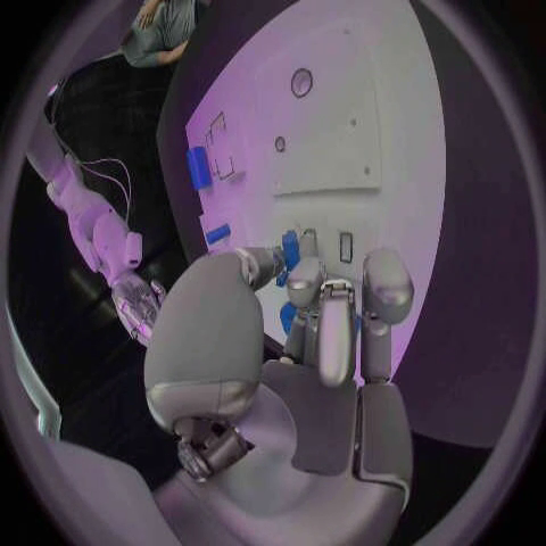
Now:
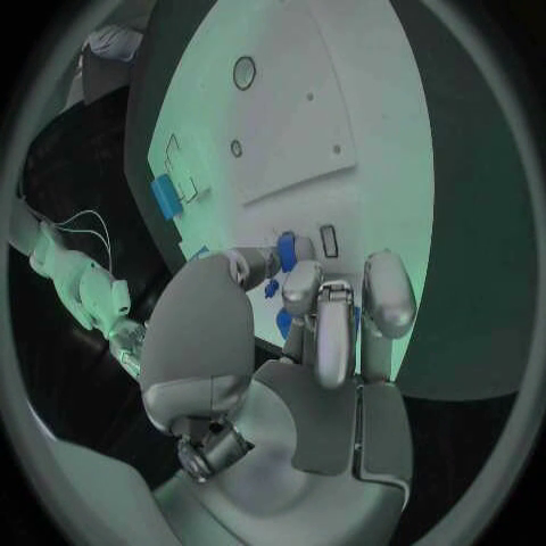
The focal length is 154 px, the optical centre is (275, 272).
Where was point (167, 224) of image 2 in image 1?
[193, 194]
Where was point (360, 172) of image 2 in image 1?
[383, 194]
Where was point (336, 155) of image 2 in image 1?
[365, 175]
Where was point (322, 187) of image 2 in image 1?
[348, 199]
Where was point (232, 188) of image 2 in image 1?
[268, 177]
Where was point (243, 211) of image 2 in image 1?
[274, 201]
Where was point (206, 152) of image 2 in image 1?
[249, 139]
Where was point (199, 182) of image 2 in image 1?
[237, 163]
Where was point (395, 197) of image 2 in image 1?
[407, 224]
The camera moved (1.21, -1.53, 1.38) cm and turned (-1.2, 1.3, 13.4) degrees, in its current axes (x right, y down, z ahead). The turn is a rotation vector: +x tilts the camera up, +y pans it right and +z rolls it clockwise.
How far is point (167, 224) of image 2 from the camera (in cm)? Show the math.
Match in image 1: (193, 194)
Lens distortion: too large to triangulate
Depth ≈ 30.2 cm
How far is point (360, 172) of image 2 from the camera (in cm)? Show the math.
Match in image 1: (383, 194)
Lens distortion: too large to triangulate
Depth ≈ 8.6 cm
